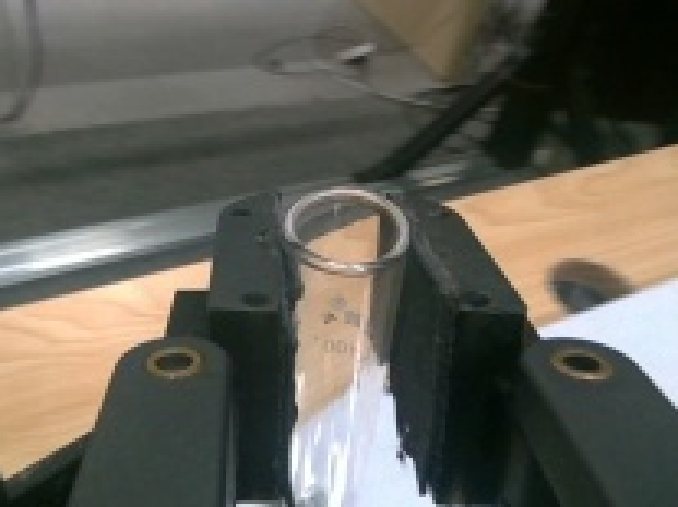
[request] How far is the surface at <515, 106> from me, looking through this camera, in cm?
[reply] Around 149.1 cm.
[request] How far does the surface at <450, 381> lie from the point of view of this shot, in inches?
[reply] The surface at <450, 381> sits about 3.3 in away.
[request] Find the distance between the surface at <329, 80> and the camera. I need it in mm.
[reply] Roughly 1808 mm.
